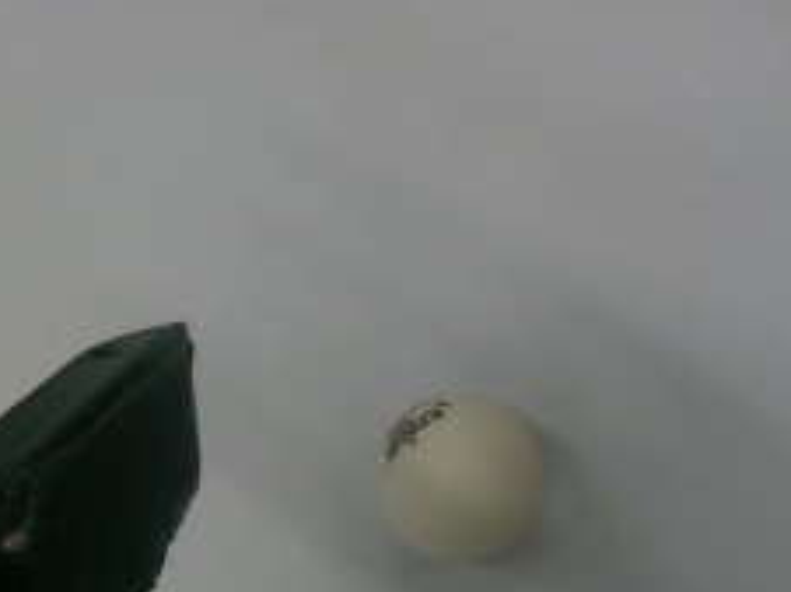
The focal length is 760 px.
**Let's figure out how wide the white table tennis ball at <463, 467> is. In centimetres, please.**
About 3.7 cm across.

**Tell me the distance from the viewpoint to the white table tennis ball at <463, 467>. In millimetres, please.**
172 mm or so.

